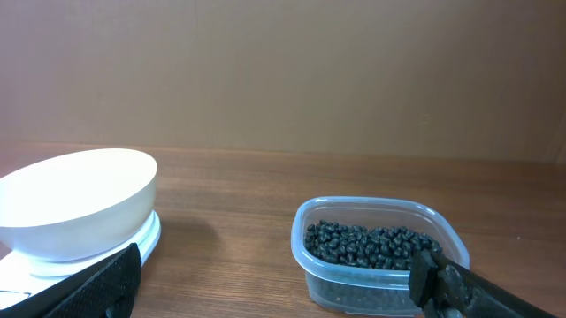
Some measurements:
<question>In gripper coordinates, how is the white scale at column 28, row 275 offset from the fingertips?</question>
<answer>Left by 26.2 centimeters, down by 16.2 centimeters, forward by 14.5 centimeters</answer>
